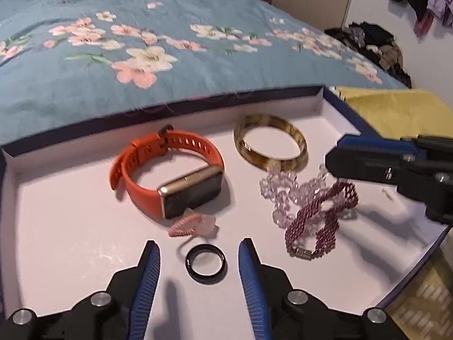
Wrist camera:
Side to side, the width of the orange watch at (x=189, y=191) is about 6.6 cm.
